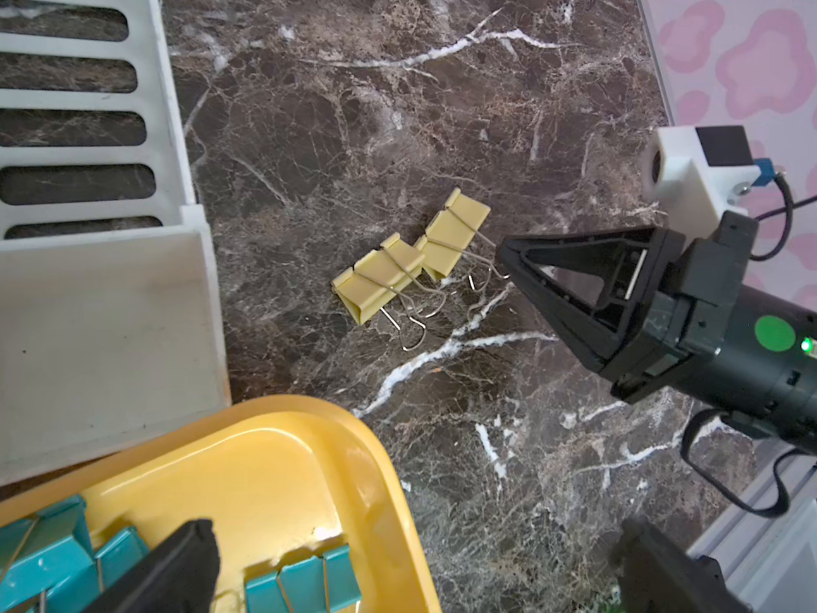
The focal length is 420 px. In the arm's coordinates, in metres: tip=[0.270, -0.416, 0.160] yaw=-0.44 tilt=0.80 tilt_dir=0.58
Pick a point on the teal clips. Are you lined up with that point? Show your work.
Teal clips: pixel (303, 589)
Going straight down, the gripper lands at: (287, 458)
Offset right in the image ≈ 0.009 m
Offset up in the image ≈ -0.057 m
Image right, in the arm's axes = (cos(yaw), sin(yaw)) = (cos(-0.44), sin(-0.44)) = (0.905, -0.426)
Image up, in the arm's axes = (-sin(yaw), cos(yaw)) = (0.426, 0.905)
Move = offset right × image right + offset up × image up = 0.009 × (0.905, -0.426) + (-0.057) × (0.426, 0.905) = (-0.016, -0.055) m
New position = tip + move = (0.270, -0.416) + (-0.016, -0.055) = (0.254, -0.471) m
Distance to move = √((-0.016)² + (-0.055)²) = 0.057 m
Lined up (within 0.02 m)? 0.057 ≥ 0.02, so no
